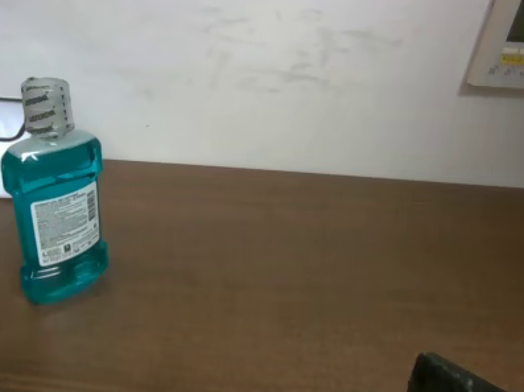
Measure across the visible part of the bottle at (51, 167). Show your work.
True size ≈ 17.4 cm
Endpoints: (46, 78), (60, 300)
Size in pixels = √((60 - 46)² + (300 - 78)²) = 222 px
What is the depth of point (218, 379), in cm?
29.9
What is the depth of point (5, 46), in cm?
56.8
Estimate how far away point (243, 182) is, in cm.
59.0
